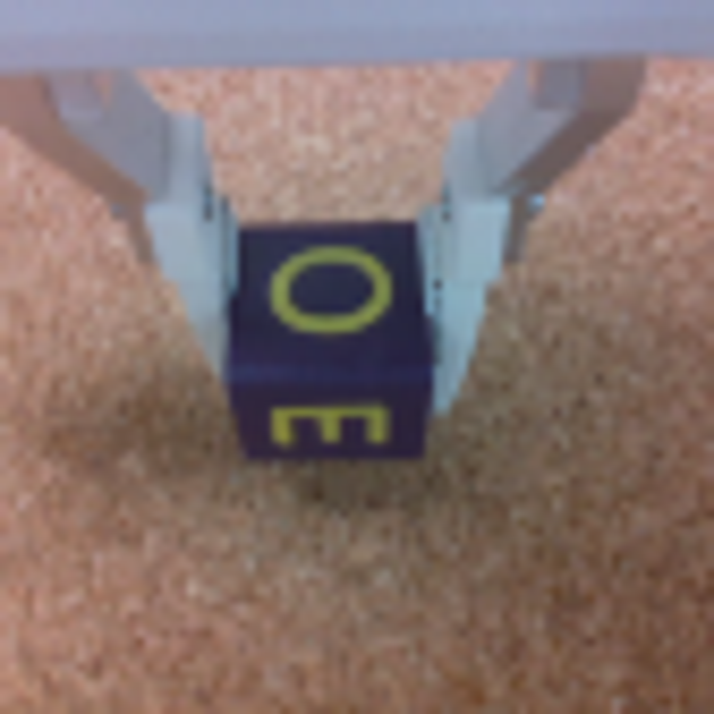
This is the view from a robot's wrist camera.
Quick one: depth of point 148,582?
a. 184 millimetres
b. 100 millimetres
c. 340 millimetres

a. 184 millimetres

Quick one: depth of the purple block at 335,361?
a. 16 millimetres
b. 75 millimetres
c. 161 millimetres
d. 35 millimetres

c. 161 millimetres

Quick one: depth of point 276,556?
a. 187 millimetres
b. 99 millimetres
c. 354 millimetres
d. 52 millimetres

a. 187 millimetres

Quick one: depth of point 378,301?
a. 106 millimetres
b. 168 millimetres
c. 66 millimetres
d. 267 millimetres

b. 168 millimetres

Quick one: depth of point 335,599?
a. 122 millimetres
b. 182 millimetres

b. 182 millimetres

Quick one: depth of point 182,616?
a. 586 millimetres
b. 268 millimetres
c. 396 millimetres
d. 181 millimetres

d. 181 millimetres

